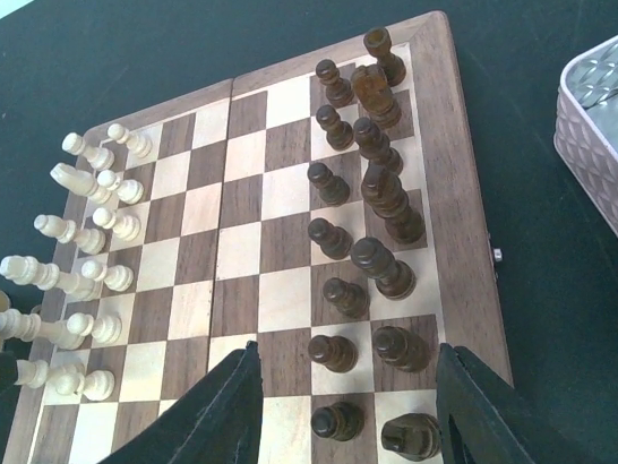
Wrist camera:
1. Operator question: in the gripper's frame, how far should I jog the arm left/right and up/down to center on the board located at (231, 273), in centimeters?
left 6.2 / down 6.0
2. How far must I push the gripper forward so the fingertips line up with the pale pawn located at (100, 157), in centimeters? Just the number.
22.6
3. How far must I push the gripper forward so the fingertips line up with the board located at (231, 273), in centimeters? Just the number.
13.0
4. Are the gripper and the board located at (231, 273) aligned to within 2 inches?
Nope.
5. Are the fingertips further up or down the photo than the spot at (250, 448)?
Up.
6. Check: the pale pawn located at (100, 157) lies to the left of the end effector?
Yep.
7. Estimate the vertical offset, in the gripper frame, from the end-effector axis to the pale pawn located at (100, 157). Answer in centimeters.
down 2.6
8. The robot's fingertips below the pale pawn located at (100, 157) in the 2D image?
Yep.
